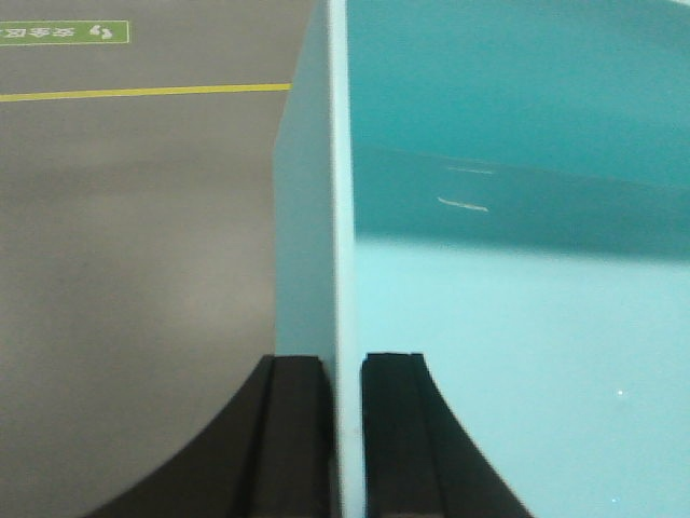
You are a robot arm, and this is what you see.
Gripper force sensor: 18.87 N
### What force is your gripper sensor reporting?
My gripper force sensor is reporting 18.87 N.

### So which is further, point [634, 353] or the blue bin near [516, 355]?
point [634, 353]

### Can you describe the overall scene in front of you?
A turquoise, smooth-walled object like a bin or box fills the right side of the view, with its pale edge running down between two black gripper fingers. To the left is a plain grey surface, with a yellow line and a green label with white markings near the top.

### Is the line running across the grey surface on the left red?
No, the line across the grey surface is yellow.

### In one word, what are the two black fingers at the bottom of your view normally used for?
Gripping

